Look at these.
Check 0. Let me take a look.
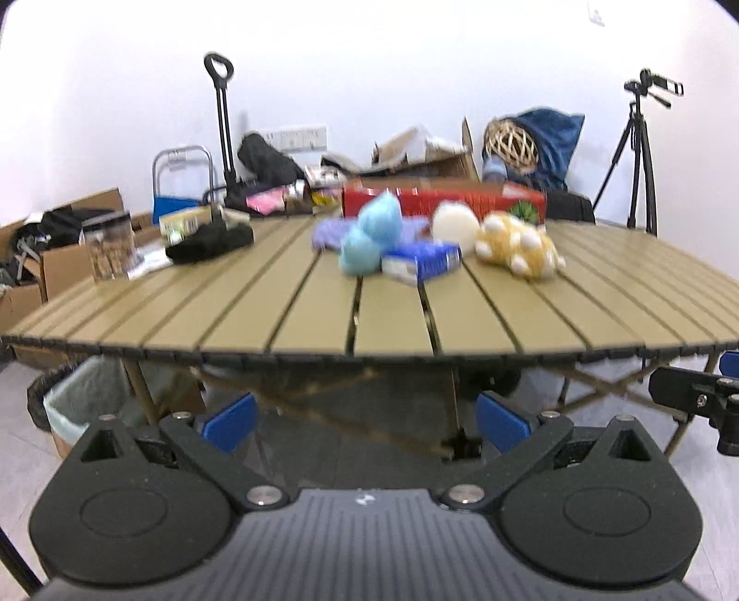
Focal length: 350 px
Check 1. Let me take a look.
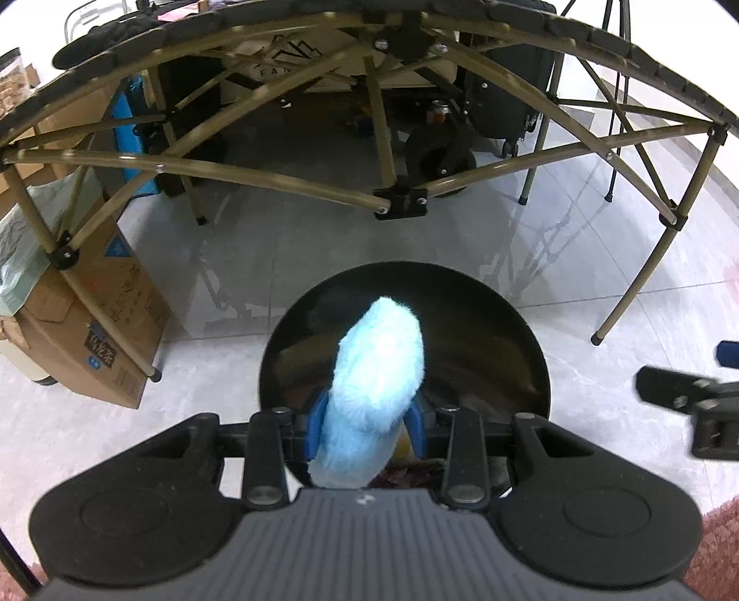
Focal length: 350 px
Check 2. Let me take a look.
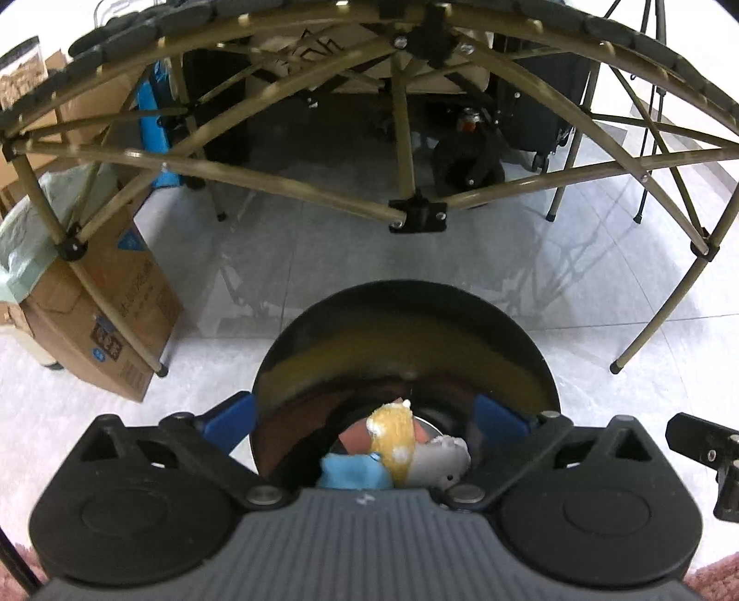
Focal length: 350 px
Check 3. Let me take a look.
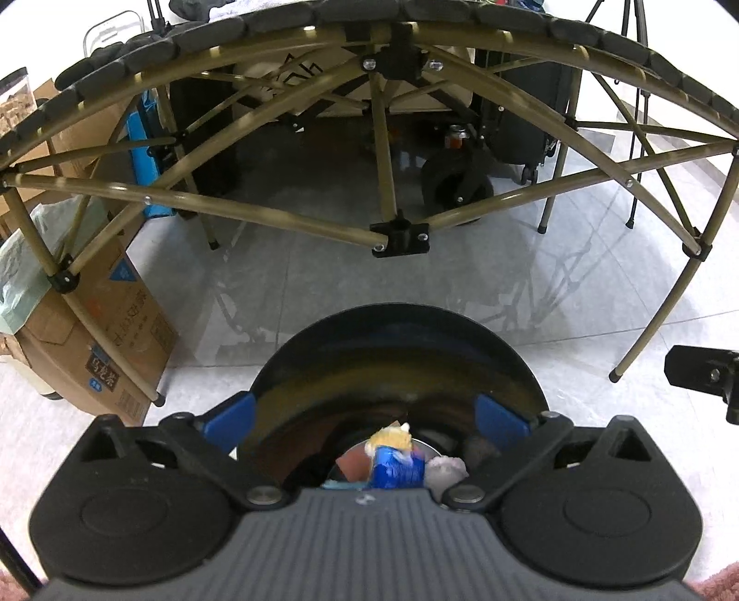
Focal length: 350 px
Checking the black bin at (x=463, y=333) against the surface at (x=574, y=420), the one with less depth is the black bin at (x=463, y=333).
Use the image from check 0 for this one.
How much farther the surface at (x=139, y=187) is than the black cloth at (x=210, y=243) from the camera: 0.795 meters.
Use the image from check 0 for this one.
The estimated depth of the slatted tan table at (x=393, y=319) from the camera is 0.277 meters.
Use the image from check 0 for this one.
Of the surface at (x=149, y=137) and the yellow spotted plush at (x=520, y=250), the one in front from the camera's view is the yellow spotted plush at (x=520, y=250).
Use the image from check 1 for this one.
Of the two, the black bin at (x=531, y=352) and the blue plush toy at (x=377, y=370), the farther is the black bin.
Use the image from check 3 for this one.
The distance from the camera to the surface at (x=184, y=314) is 0.665 meters.
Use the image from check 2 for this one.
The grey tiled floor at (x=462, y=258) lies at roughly 0.688 meters from the camera.
